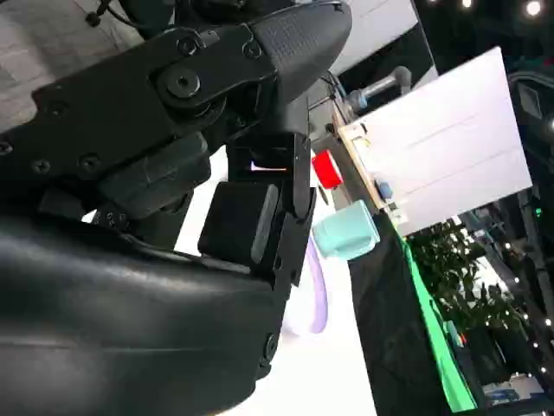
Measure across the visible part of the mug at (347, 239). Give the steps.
True span ≈ 8.3 cm
Edges: (335, 213), (356, 256)
Apparent span = √((356 - 335)² + (256 - 213)²) = 48 px
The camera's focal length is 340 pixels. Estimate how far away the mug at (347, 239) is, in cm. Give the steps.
Depth = focal length · true span / apparent span = 340 · 8.3 / 48 = 58.8 cm
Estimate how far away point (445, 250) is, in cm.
392.7
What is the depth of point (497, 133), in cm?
214.6
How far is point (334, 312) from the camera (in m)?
0.500
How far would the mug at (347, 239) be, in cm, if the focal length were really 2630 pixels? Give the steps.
Depth = focal length · true span / apparent span = 2630 · 8.3 / 48 = 454.8 cm
